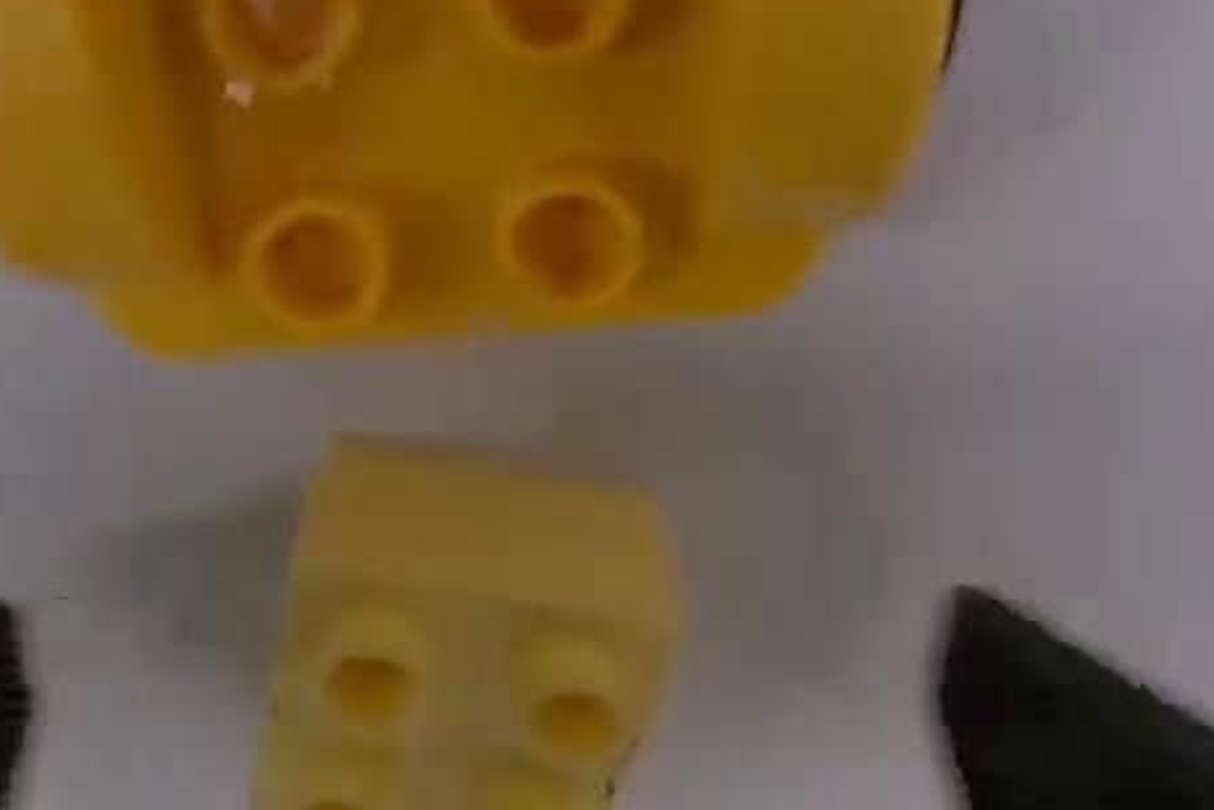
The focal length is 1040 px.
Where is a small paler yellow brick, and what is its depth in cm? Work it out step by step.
Position in the image: (463, 658)
Opposite edges: (281, 639), (659, 710)
Size in pixels = sqrt((659 - 281)^2 + (710 - 639)^2) = 385 px
True size: about 3.1 cm
Depth = focal length * true size / size in pixels = 1040 * 3.1 / 385 = 8.4 cm
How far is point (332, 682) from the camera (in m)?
0.083
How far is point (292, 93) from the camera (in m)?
0.061
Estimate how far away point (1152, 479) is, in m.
0.098
